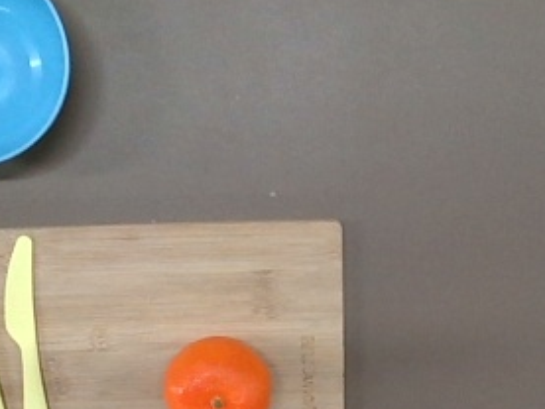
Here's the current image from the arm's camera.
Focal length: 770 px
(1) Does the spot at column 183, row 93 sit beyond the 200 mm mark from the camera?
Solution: Yes
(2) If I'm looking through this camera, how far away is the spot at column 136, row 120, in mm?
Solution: 560 mm
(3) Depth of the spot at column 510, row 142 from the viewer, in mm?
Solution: 569 mm
